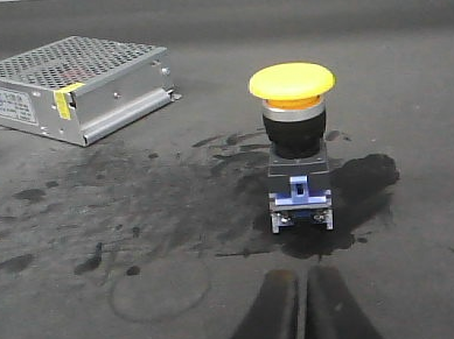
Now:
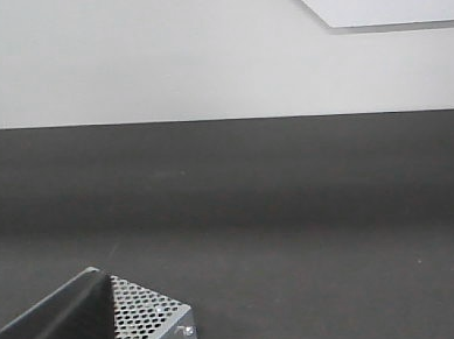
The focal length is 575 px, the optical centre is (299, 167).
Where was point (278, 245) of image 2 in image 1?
[252, 46]
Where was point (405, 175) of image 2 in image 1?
[376, 7]
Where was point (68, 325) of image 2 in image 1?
on the gripper
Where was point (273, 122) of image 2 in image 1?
out of view
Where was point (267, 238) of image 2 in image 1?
[243, 43]
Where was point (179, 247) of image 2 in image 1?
hidden
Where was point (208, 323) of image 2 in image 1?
[185, 84]
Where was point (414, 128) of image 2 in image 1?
out of view
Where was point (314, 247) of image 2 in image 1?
[286, 45]
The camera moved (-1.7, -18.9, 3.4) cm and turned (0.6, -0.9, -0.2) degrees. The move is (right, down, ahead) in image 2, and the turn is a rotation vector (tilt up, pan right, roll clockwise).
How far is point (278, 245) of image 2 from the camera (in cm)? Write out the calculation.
Same point in image 1: (252, 46)
Lens distortion: small
Corrected for the turn = (252, 46) rotated by (-0.6, 0.9, 0.2) degrees = (262, 52)
Disparity in y = 52 - 245 = -193 px
Pixels from centre = 52 - 167 = -115 px
Depth = (focal length * move down - pixels from centre * move ahead) / disparity = (575 * (-18.9) - (-115) * 3.4) / (-193) = (-10867.5 - (-391)) / (-193) = -10476.5 / (-193) = 54.3 cm
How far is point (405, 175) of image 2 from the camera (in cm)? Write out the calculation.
Same point in image 1: (376, 7)
Lens distortion: small
Corrected for the turn = (376, 7) rotated by (-0.6, 0.9, 0.2) degrees = (386, 13)
Disparity in y = 13 - 175 = -162 px
Pixels from centre = 13 - 167 = -154 px
Depth = (focal length * move down - pixels from centre * move ahead) / disparity = (575 * (-18.9) - (-154) * 3.4) / (-162) = (-10867.5 - (-523.6)) / (-162) = -10343.9 / (-162) = 63.9 cm
